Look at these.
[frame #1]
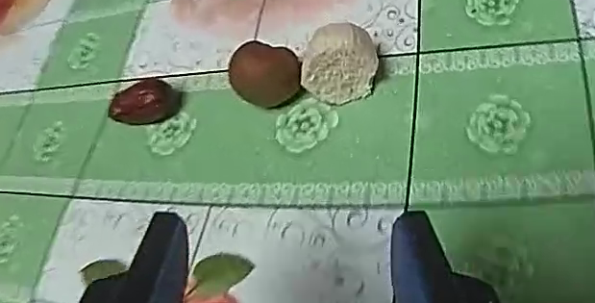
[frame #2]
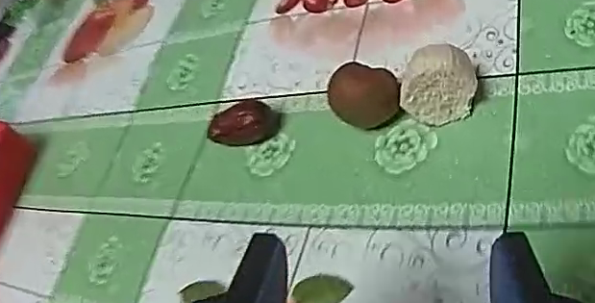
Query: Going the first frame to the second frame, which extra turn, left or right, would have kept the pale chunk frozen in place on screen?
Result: right
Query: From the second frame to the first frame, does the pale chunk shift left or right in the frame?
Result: left
